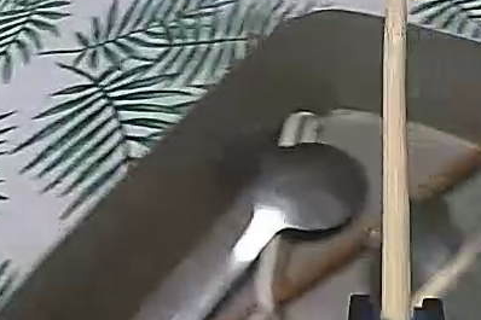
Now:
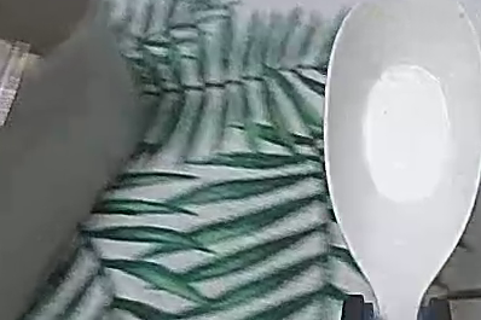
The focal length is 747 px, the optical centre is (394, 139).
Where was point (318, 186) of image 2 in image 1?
out of view
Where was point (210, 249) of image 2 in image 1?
out of view
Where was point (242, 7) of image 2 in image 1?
out of view
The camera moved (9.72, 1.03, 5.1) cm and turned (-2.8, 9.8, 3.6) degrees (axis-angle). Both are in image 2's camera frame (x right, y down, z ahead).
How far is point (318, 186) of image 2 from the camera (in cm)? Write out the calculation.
Same point in image 1: out of view, so can't triangulate
Depth ≈ 22.2 cm
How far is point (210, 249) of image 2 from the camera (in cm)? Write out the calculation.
Same point in image 1: out of view, so can't triangulate
Depth ≈ 20.7 cm
